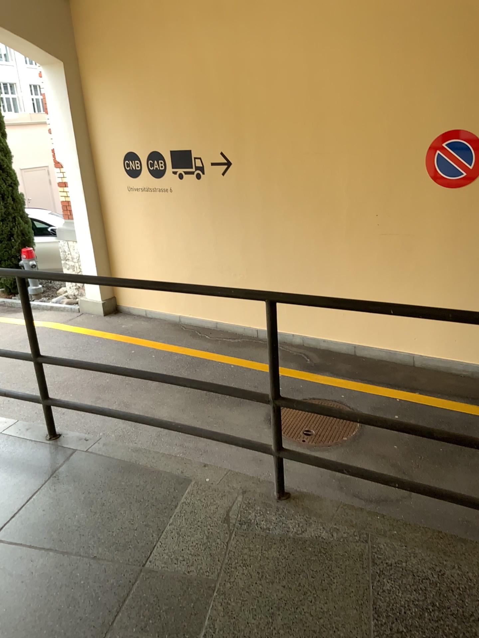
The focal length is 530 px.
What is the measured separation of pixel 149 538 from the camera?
212cm

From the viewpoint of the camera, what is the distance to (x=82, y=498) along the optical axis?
237cm

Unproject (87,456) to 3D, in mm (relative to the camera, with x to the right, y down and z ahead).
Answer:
(-765, 730, 2689)

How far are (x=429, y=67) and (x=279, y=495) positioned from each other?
13.1 feet

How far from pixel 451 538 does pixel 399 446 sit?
6.56 ft

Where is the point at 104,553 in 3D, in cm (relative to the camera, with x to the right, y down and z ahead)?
(-52, 93, 206)

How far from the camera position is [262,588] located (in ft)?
6.10

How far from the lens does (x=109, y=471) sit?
8.36 ft

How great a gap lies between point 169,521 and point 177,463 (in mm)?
417

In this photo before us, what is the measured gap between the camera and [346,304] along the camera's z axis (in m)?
2.02

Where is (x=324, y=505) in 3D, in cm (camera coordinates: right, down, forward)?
(36, 82, 223)

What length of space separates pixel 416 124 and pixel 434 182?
0.56 m

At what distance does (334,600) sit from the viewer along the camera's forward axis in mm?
1796

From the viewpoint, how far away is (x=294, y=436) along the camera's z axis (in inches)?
172

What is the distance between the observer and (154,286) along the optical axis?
2256mm

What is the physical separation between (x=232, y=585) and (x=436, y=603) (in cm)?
69

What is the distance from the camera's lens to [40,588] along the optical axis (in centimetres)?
192
